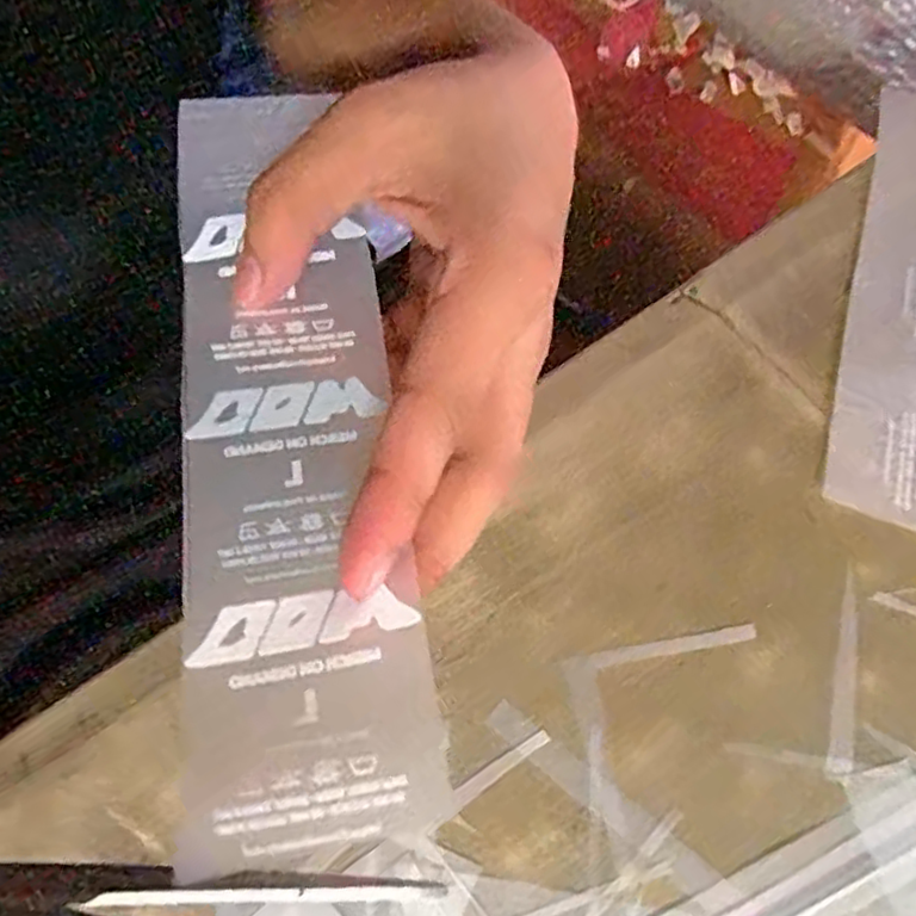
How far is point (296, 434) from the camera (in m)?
0.178
